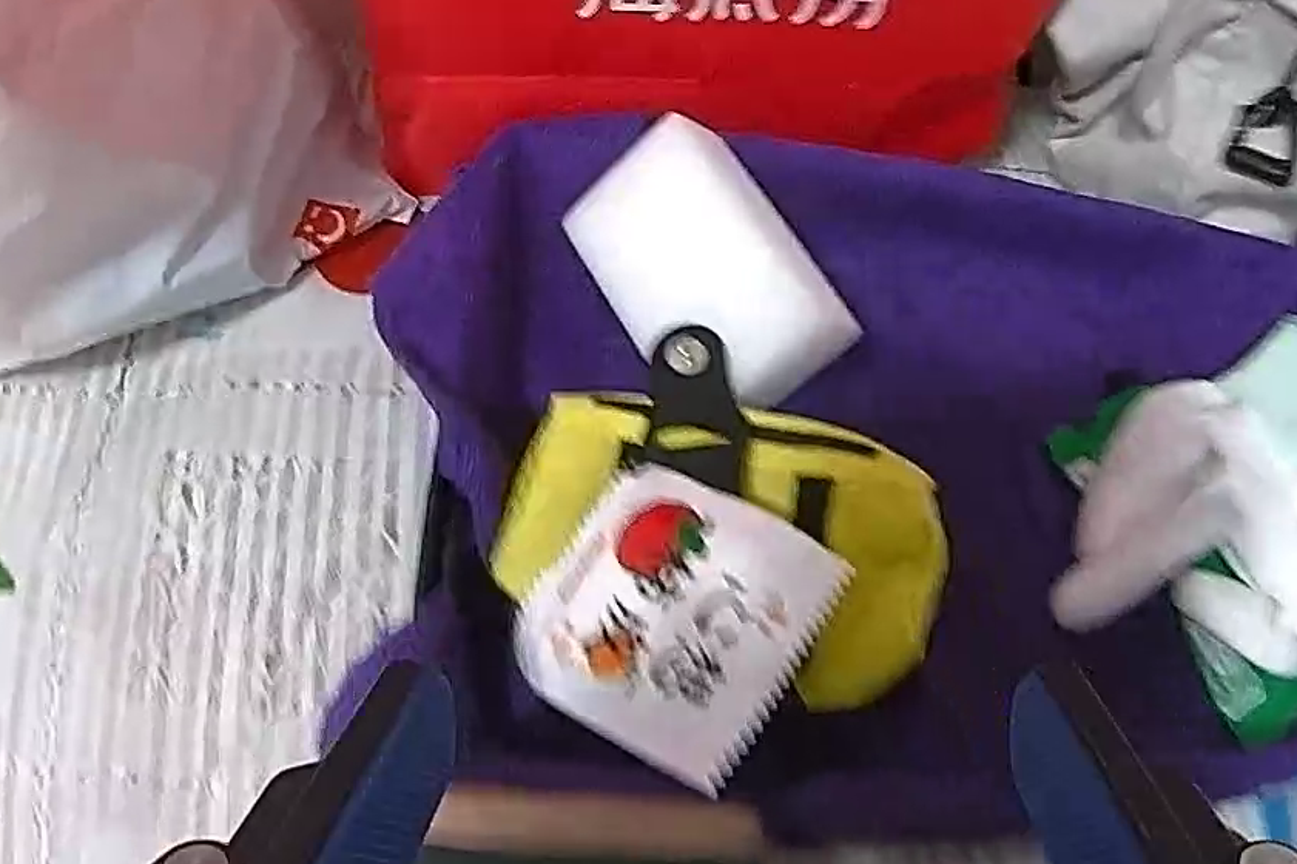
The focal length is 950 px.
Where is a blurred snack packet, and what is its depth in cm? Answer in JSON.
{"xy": [680, 617], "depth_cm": 21.3}
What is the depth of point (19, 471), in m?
0.234
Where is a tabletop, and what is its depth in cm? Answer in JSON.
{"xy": [164, 533], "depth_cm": 23.6}
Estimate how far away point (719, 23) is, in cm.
27.8
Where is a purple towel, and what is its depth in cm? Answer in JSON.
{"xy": [997, 317], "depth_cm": 32.9}
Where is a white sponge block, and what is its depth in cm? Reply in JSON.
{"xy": [711, 255], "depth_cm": 25.7}
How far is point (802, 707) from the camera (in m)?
0.230
